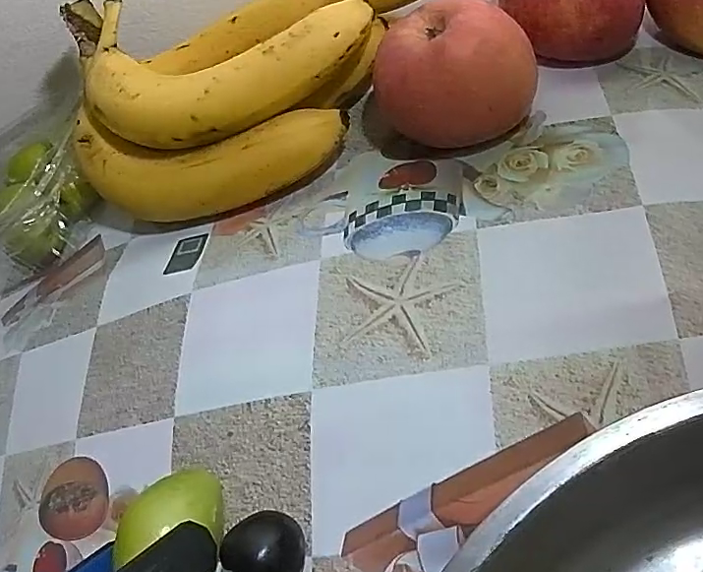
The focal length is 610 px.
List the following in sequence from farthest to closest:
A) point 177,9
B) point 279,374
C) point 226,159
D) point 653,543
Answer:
point 177,9
point 226,159
point 279,374
point 653,543

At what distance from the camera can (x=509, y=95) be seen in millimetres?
243

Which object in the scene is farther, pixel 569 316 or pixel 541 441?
pixel 569 316

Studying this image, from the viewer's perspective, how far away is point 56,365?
308 millimetres

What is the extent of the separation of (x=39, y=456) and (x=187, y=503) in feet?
0.455

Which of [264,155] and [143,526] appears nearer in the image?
[143,526]

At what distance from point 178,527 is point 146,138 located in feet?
0.662

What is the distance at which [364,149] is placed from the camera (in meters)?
0.304

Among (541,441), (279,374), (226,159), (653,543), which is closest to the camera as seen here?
(653,543)

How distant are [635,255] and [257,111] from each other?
0.180 metres

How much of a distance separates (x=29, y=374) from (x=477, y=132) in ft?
0.886

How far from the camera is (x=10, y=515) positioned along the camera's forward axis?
0.270 metres

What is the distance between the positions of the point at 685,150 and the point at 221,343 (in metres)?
0.217

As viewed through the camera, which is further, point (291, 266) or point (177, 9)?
point (177, 9)

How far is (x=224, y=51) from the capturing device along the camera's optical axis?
1.016 feet

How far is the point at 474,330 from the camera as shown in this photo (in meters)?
0.215

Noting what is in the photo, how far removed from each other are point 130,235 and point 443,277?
0.204 m

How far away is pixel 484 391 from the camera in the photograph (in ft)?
0.658

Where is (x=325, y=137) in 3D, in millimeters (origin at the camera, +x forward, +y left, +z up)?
(283, 14, 71)

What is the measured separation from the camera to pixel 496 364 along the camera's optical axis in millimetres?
204

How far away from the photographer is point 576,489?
0.468 ft

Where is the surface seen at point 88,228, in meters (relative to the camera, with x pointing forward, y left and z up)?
(0.375, 0.174, 0.046)

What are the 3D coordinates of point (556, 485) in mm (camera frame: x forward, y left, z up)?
(142, -52, -51)
